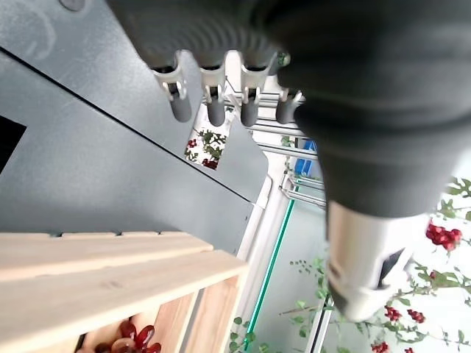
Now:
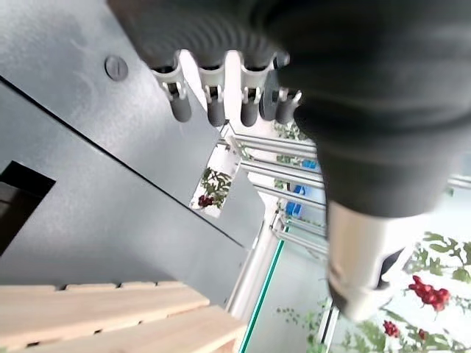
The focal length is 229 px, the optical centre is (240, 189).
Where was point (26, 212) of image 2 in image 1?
[6, 163]
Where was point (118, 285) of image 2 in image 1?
[119, 234]
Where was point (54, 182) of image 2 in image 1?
[25, 127]
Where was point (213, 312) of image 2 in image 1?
[216, 255]
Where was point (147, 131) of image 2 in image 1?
[120, 71]
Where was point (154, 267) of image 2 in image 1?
[155, 218]
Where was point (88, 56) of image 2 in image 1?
out of view
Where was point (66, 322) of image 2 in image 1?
[61, 261]
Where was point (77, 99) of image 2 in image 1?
[32, 33]
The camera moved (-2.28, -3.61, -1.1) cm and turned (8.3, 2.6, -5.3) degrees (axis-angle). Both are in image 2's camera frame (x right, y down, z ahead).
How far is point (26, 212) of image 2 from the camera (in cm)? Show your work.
Same point in image 1: (6, 163)
Lens distortion: small
With the camera's turn undone = (6, 163) rotated by (-8.3, -2.6, 5.3) degrees = (-11, 173)
Parallax in y = 173 - 212 = -39 px
Pixels from centre = 173 - 189 = -16 px
Depth = (focal length * move down - pixels from centre * move ahead) / parallax = (229 * (-3.61) - (-16) * (-1.1)) / (-39) = (-826.69 - 17.6) / (-39) = -844.29 / (-39) = 21.6 cm
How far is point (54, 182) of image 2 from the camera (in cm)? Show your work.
Same point in image 1: (25, 127)
Lens distortion: small
With the camera's turn undone = (25, 127) rotated by (-8.3, -2.6, 5.3) degrees = (18, 140)
Parallax in y = 140 - 182 = -42 px
Pixels from centre = 140 - 189 = -49 px
Depth = (focal length * move down - pixels from centre * move ahead) / parallax = (229 * (-3.61) - (-49) * (-1.1)) / (-42) = (-826.69 - 53.9) / (-42) = -880.59 / (-42) = 21.0 cm
